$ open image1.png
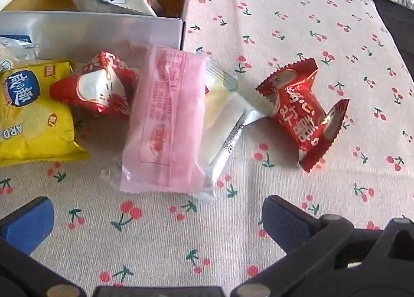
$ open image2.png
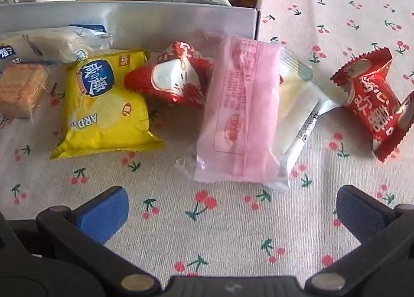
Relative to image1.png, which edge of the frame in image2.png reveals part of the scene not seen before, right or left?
left
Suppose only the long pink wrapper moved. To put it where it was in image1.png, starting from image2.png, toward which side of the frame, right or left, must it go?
left
